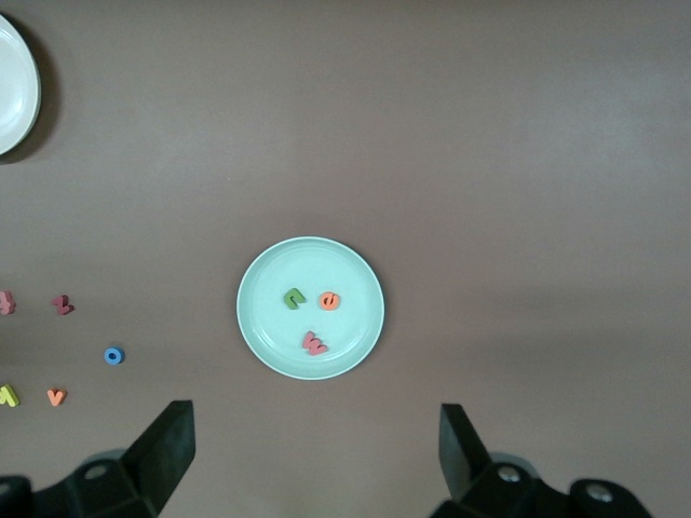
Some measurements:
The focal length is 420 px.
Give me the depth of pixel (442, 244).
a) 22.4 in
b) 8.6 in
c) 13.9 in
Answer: a)
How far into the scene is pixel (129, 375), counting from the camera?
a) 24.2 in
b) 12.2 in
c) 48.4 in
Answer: a)
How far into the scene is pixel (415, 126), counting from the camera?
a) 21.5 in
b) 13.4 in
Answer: a)
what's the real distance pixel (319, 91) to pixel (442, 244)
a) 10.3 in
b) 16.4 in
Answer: a)
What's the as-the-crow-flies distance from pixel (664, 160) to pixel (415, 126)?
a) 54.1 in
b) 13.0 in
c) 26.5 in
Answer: b)
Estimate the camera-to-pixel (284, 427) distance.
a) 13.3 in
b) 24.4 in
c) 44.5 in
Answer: b)
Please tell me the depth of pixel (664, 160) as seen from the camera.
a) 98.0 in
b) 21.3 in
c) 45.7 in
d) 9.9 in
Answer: b)
